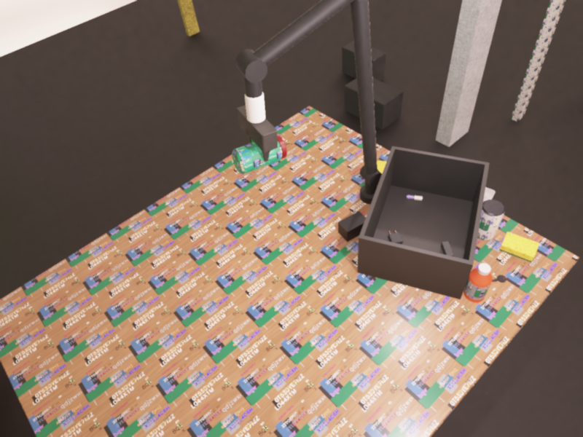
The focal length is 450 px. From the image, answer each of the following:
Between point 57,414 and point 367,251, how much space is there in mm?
924

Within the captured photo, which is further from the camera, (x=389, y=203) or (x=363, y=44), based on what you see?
(x=389, y=203)

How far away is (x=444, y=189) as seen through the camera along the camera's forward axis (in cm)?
150.9

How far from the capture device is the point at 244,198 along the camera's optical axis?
5.298 ft

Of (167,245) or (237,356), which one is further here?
(167,245)

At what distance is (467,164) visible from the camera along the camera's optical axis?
1402 millimetres

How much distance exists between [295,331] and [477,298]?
0.513 meters

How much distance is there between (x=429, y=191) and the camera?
1.540 meters

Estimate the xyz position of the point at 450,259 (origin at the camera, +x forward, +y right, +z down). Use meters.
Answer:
(1.164, 0.410, 0.106)

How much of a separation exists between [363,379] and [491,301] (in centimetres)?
43.4

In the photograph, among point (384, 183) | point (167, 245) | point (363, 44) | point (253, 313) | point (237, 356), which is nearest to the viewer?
point (363, 44)

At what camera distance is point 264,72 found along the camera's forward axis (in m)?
1.017

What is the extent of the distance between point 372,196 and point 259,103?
0.601 metres

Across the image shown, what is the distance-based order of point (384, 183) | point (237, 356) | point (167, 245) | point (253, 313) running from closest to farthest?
point (237, 356), point (253, 313), point (384, 183), point (167, 245)

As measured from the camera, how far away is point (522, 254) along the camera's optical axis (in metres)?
1.331

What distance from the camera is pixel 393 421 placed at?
1.080m

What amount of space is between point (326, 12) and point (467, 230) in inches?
32.00

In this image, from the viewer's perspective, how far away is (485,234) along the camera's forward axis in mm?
1377

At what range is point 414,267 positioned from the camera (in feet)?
4.079

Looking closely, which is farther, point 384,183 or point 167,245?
point 167,245

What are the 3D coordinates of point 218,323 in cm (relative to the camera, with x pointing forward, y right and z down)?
(129.4, -21.0, 30.3)

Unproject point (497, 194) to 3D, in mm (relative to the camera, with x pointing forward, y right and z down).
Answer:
(2623, 1199, -138)

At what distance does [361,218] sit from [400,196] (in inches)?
7.97
